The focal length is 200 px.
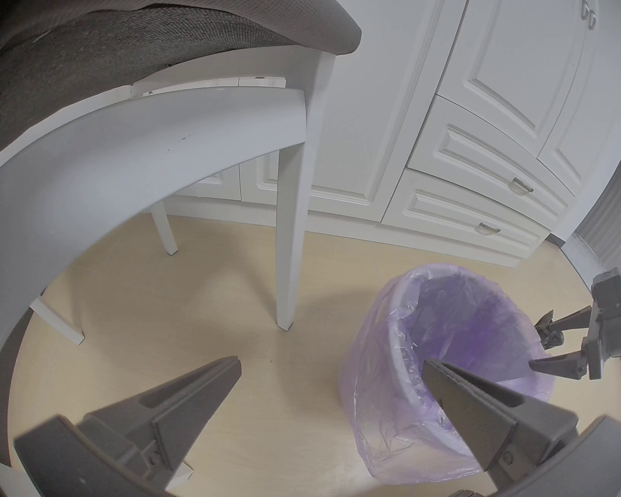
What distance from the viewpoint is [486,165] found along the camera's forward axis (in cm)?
38.8

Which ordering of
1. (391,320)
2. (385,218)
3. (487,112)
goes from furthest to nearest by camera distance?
(385,218), (487,112), (391,320)

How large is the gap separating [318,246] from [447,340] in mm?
413

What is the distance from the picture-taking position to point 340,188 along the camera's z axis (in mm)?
498

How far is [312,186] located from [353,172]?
0.108 m

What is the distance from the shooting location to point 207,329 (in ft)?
1.185

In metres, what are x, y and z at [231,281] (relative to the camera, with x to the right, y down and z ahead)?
(-0.187, 0.075, 0.453)

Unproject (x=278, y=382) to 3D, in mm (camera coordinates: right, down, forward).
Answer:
(-62, 238, 309)

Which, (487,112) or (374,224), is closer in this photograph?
(487,112)

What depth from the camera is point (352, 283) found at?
49.5 centimetres

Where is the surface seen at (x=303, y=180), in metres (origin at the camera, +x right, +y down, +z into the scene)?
(-0.007, -0.059, 0.170)

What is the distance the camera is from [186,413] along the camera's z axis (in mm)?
49

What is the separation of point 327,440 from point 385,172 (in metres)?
0.573

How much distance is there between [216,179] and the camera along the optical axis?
49.4 cm

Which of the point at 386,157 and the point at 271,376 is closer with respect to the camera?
the point at 271,376

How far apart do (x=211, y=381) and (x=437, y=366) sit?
0.099 meters

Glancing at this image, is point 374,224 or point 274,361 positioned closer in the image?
point 274,361

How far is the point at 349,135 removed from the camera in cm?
40.4

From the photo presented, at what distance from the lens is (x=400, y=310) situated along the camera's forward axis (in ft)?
0.560

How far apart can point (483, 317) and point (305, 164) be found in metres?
0.297

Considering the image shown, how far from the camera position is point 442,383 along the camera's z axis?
6.2 cm

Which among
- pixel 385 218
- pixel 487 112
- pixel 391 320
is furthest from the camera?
pixel 385 218

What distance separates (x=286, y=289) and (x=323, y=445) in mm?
273
